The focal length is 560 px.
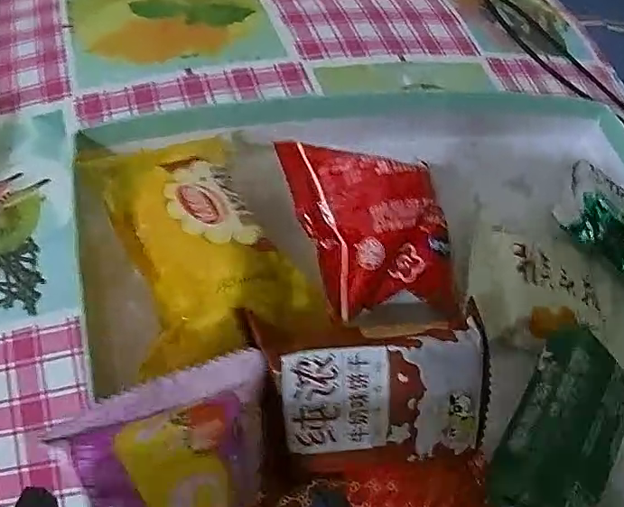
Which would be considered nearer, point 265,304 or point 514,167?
point 265,304

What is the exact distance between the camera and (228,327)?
0.158 meters

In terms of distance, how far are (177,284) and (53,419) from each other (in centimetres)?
7.4

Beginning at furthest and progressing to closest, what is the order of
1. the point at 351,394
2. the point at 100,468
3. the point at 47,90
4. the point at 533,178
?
the point at 533,178, the point at 47,90, the point at 351,394, the point at 100,468

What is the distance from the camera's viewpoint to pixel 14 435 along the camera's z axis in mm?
172

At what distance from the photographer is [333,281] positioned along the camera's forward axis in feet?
0.593

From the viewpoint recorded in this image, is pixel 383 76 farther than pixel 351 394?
Yes

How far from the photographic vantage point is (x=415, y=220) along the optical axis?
7.35 inches

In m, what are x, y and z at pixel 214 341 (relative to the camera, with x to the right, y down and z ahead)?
(-0.028, 0.025, 0.157)

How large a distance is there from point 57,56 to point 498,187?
24.0 centimetres

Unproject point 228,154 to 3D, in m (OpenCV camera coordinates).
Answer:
(-0.029, -0.036, 0.196)

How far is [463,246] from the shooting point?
245mm

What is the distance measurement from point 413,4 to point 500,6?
78mm

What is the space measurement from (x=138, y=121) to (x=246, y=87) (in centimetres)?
7.7

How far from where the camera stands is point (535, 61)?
34.4cm

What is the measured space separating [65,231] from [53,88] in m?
0.092

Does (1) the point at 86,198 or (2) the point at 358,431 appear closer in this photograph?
(2) the point at 358,431

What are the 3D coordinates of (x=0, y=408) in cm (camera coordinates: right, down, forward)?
(-11.5, 5.6, 17.6)

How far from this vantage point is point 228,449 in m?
0.128

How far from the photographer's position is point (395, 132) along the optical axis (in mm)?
268

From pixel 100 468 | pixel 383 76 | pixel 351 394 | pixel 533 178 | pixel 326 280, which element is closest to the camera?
pixel 100 468

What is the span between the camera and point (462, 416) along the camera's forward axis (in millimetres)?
162
